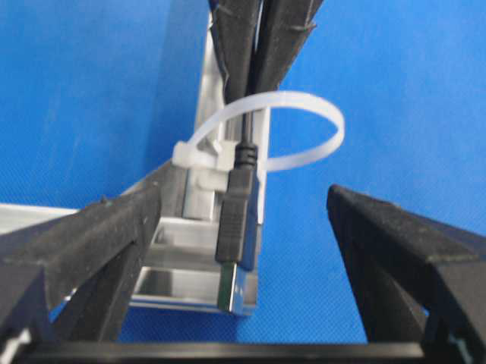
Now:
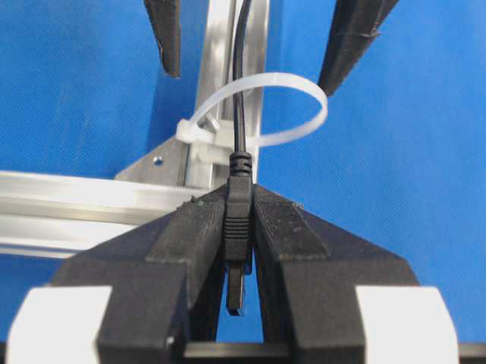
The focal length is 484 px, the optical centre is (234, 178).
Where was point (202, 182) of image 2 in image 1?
[202, 212]
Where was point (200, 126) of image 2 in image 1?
[200, 148]
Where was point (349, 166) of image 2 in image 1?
[367, 189]
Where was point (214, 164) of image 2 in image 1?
[216, 191]
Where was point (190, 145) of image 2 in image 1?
[188, 170]
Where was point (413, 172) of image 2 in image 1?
[439, 196]
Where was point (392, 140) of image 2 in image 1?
[414, 160]
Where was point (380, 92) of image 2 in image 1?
[400, 106]
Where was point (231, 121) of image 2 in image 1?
[235, 143]
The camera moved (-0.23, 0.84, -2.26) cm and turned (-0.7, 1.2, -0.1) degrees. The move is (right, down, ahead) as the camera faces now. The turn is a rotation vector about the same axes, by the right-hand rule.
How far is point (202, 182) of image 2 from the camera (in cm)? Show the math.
Same point in image 1: (202, 212)
Lens distortion: small
Corrected for the turn = (202, 212) rotated by (0.7, -1.2, 0.1) degrees = (192, 206)
Disparity in y = 206 - 182 = 24 px
Pixels from centre = 206 - 178 = 28 px
Depth = (focal length * move down - pixels from centre * move ahead) / disparity = (484 * 0.84 - 28 * (-2.26)) / 24 = (406.56 - (-63.28)) / 24 = 469.84 / 24 = 19.6 cm
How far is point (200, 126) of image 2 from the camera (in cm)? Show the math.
Same point in image 1: (200, 148)
Lens distortion: small
Corrected for the turn = (200, 148) rotated by (0.7, -1.2, 0.1) degrees = (190, 142)
Disparity in y = 142 - 126 = 16 px
Pixels from centre = 142 - 178 = -36 px
Depth = (focal length * move down - pixels from centre * move ahead) / disparity = (484 * 0.84 - (-36) * (-2.26)) / 16 = (406.56 - 81.36) / 16 = 325.2 / 16 = 20.3 cm
